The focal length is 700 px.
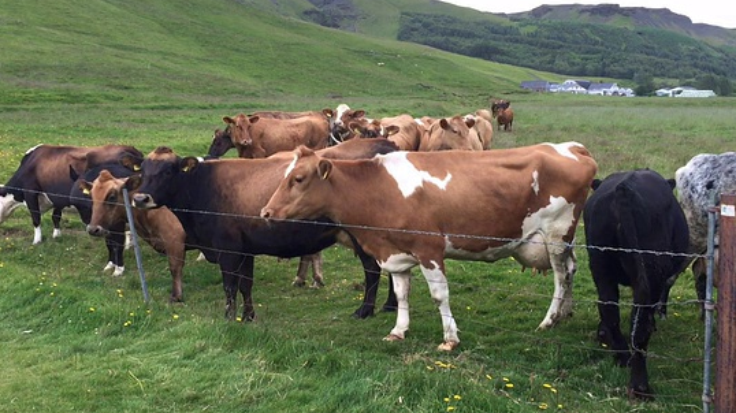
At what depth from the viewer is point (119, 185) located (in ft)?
37.3

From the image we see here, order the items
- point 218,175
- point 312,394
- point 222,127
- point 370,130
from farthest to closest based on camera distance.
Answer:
1. point 222,127
2. point 370,130
3. point 218,175
4. point 312,394

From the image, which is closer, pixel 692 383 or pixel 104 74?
pixel 692 383

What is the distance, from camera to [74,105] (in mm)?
45028

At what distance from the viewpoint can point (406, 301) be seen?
28.0ft

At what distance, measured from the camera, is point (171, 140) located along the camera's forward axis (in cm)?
2696

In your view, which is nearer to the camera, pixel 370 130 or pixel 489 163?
pixel 489 163

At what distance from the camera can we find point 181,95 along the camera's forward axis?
5759cm

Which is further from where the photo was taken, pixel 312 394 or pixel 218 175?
pixel 218 175

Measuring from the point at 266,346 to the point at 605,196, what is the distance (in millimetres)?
3850

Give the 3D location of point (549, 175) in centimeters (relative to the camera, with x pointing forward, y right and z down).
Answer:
(857, 225, -38)

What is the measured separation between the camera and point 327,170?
8377 millimetres

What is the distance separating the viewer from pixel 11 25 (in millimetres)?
77103

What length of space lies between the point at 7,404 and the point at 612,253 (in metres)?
5.90

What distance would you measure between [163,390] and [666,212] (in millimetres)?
5334

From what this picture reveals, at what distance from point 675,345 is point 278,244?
5100mm

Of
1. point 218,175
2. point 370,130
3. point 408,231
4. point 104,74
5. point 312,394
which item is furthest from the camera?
point 104,74

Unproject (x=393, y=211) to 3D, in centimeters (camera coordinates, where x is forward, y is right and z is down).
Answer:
(835, 31, 6)

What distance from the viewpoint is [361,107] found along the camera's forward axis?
49984 millimetres

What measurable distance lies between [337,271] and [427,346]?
168 inches

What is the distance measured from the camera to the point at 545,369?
732cm

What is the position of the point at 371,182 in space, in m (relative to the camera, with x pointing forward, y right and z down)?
(8.54, 0.04, -0.29)

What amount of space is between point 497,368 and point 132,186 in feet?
20.7
